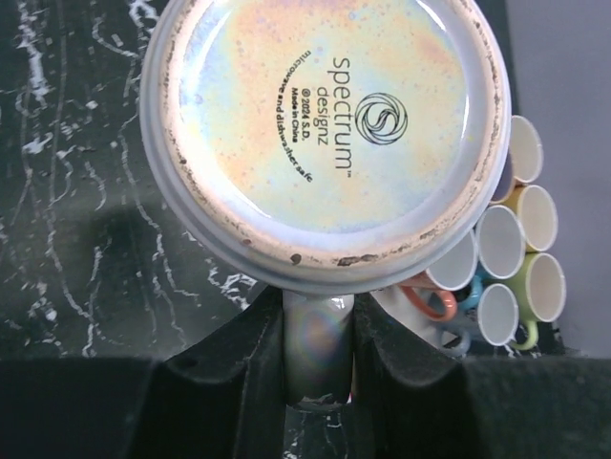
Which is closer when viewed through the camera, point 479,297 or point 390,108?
point 390,108

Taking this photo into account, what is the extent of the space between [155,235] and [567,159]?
63.4cm

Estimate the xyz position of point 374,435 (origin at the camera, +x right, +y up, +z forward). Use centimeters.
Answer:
(1.2, -3.7, 7.2)

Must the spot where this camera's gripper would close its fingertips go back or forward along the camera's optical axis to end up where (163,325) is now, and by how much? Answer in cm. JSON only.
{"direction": "forward", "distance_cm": 21.3}

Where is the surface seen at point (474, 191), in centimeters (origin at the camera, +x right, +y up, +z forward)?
(3.8, 0.8, 9.0)

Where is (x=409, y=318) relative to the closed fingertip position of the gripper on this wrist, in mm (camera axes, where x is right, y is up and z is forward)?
(122, -89, 346)

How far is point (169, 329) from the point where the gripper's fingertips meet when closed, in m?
0.257

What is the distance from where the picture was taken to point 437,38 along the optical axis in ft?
0.305

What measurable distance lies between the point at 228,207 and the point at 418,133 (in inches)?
1.77

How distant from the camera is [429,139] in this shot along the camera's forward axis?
0.092m

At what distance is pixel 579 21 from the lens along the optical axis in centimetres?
59.6

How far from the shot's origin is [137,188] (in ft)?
1.194

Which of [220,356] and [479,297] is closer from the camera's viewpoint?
[220,356]

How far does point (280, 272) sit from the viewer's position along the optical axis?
0.294ft

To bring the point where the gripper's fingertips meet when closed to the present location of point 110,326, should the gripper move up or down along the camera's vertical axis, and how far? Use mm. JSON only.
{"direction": "down", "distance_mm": 60}

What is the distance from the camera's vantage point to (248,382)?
0.067 metres

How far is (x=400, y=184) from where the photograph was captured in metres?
0.091

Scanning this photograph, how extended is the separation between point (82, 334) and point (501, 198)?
0.412 meters

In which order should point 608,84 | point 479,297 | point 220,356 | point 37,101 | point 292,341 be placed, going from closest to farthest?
point 220,356 → point 292,341 → point 37,101 → point 479,297 → point 608,84

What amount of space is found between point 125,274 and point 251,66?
0.305m

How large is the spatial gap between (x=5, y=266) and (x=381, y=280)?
0.325m

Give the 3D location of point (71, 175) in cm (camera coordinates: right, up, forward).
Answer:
(-18.8, 4.3, 34.0)

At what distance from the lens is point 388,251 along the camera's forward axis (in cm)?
8.8

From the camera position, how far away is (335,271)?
0.289 ft

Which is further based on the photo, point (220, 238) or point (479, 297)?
point (479, 297)

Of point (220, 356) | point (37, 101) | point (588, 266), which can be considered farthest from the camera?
point (588, 266)

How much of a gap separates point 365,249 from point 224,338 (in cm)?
3.5
